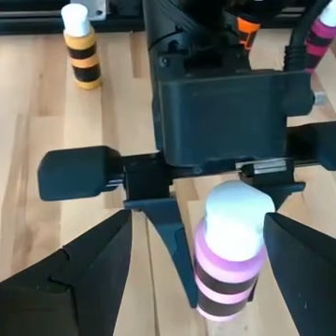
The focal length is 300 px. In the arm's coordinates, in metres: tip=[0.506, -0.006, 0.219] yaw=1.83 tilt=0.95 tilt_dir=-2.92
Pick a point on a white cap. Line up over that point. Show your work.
White cap: at (230, 257)
Going straight down, the gripper lands at: (192, 249)
Error right in the image ≈ 0.014 m
Error up in the image ≈ -0.005 m
Image right, in the arm's axes = (cos(yaw), sin(yaw)) = (cos(1.83), sin(1.83)) = (-0.256, 0.967)
Image up, in the arm's axes = (-sin(yaw), cos(yaw)) = (-0.967, -0.256)
Move = error right · image right + error up · image up = 0.014 · (-0.256, 0.967) + (-0.005) · (-0.967, -0.256) = (0.001, 0.015) m
Target = tip + move = (0.506, -0.006) + (0.001, 0.015) = (0.507, 0.009) m
Length of the move = √(0.001² + 0.015²) = 0.015 m
Already lined up (within 0.02 m)? 0.015 < 0.02, so yes
